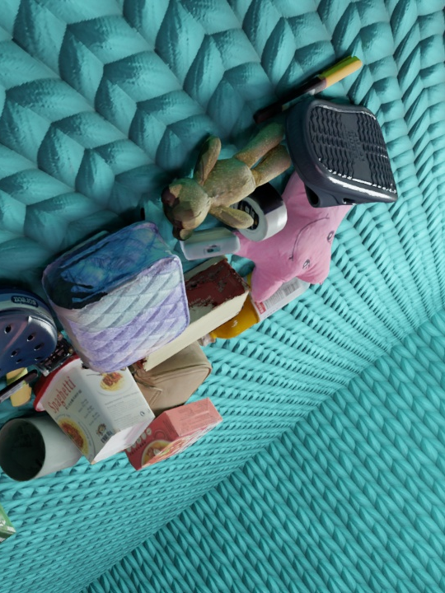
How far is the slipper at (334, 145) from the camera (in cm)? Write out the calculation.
Opposite edges: (288, 152), (387, 152)
Physical size across the line of sight ≈ 10.8 cm
Size in the image = 387 − 288 = 99 px
Focal length ≈ 760 px
Depth = focal length × physical size ÷ size in the image = 760 × 10.8 ÷ 99 = 82.9 cm
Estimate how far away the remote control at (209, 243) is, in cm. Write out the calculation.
Opposite edges: (179, 249), (238, 238)
Physical size across the line of sight ≈ 6.3 cm
Size in the image = √((238 − 179)² + (249 − 238)²) = 60 px
Depth = focal length × physical size ÷ size in the image = 760 × 6.3 ÷ 60 = 79.8 cm
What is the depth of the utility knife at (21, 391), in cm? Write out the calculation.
Opposite edges: (15, 369), (23, 405)
Physical size across the line of sight ≈ 4.3 cm
Size in the image = √((23 − 15)² + (405 − 369)²) = 37 px
Depth = focal length × physical size ÷ size in the image = 760 × 4.3 ÷ 37 = 88.3 cm
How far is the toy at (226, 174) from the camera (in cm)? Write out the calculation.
Opposite edges: (161, 195), (290, 166)
Physical size across the line of sight ≈ 13.2 cm
Size in the image = √((290 − 161)² + (195 − 166)²) = 132 px
Depth = focal length × physical size ÷ size in the image = 760 × 13.2 ÷ 132 = 76.0 cm
